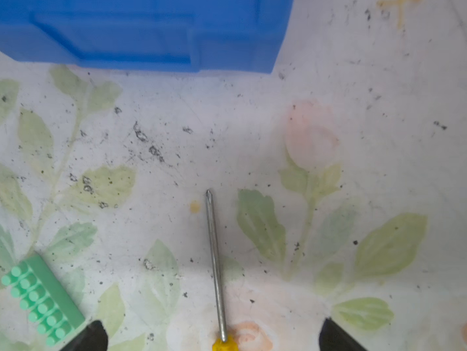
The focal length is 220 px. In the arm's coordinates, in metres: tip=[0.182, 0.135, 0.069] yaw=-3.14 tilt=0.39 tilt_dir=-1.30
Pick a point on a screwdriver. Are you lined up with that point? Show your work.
Screwdriver: pixel (219, 288)
Spot straight below the gripper: (219, 274)
Gap right in the picture ≈ 0.000 m
Gap up in the picture ≈ -0.010 m
Picture right, in the arm's axes = (cos(yaw), sin(yaw)) = (cos(-3.14), sin(-3.14)) = (-1.000, -0.002)
Picture up, in the arm's axes = (-sin(yaw), cos(yaw)) = (0.002, -1.000)
Move = gap right × picture right + gap up × picture up = 0.000 × (-1.000, -0.002) + (-0.010) × (0.002, -1.000) = (0.000, 0.010) m
Goal = tip + move = (0.182, 0.135) + (0.000, 0.010) = (0.182, 0.145) m
Distance to move = √(0.000² + 0.010²) = 0.010 m
Lined up (within 0.02 m)? 0.010 < 0.02, so yes
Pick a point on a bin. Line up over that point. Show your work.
Bin: pixel (141, 31)
Spot straight below the gripper: (219, 274)
Gap right in the picture ≈ -0.033 m
Gap up in the picture ≈ 0.123 m
Picture right, in the arm's axes = (cos(yaw), sin(yaw)) = (cos(-3.14), sin(-3.14)) = (-1.000, -0.002)
Picture up, in the arm's axes = (-sin(yaw), cos(yaw)) = (0.002, -1.000)
Move = gap right × picture right + gap up × picture up = -0.033 × (-1.000, -0.002) + 0.123 × (0.002, -1.000) = (0.033, -0.123) m
Goal = tip + move = (0.182, 0.135) + (0.033, -0.123) = (0.215, 0.012) m
Distance to move = √(0.033² + (-0.123)²) = 0.127 m
Lined up already (within 0.02 m)? 0.127 ≥ 0.02, so no
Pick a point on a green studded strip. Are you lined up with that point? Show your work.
Green studded strip: pixel (42, 298)
Spot straight below the gripper: (219, 274)
Gap right in the picture ≈ -0.122 m
Gap up in the picture ≈ -0.016 m
Picture right, in the arm's axes = (cos(yaw), sin(yaw)) = (cos(-3.14), sin(-3.14)) = (-1.000, -0.002)
Picture up, in the arm's axes = (-sin(yaw), cos(yaw)) = (0.002, -1.000)
Move = gap right × picture right + gap up × picture up = -0.122 × (-1.000, -0.002) + (-0.016) × (0.002, -1.000) = (0.122, 0.016) m
Goal = tip + move = (0.182, 0.135) + (0.122, 0.016) = (0.304, 0.151) m
Distance to move = √(0.122² + 0.016²) = 0.123 m
Lined up (within 0.02 m)? 0.123 ≥ 0.02, so no
